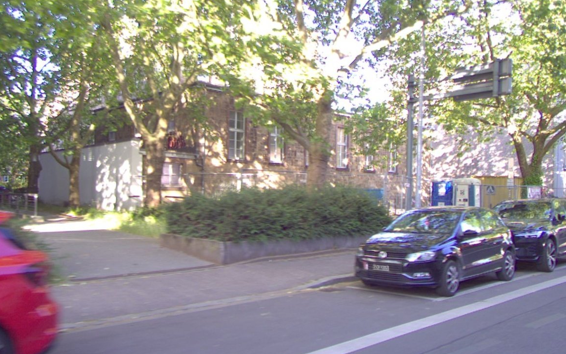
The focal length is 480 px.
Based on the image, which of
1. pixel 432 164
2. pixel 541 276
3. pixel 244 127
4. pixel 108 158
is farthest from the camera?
pixel 432 164

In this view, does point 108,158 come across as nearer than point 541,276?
No

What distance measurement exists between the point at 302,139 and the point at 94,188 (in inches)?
741

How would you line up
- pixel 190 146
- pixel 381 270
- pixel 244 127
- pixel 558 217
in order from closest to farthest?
pixel 381 270 < pixel 558 217 < pixel 190 146 < pixel 244 127

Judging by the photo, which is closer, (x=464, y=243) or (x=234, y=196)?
(x=464, y=243)

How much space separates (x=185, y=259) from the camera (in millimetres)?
10182

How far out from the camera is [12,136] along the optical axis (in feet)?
117

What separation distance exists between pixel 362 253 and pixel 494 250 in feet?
8.44

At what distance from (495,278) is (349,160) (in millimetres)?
28889

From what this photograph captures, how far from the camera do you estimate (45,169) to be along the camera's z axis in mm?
34120

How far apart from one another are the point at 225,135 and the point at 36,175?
13.4 m

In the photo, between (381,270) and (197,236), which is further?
(197,236)

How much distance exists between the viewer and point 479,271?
8916 millimetres

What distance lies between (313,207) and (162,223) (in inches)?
147

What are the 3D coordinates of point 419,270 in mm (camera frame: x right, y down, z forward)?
(2154, 1438, 7937)

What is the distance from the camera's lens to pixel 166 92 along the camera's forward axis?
2144 centimetres

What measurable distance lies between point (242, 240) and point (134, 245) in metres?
3.00

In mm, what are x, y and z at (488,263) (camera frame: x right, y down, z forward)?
(3639, 1492, 9036)

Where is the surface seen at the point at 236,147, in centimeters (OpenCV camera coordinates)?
(-302, -181, 3057)

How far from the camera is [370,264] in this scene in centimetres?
831

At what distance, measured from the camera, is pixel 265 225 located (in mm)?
10890

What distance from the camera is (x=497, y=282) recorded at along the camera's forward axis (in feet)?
30.9

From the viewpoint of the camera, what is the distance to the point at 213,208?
34.0 ft
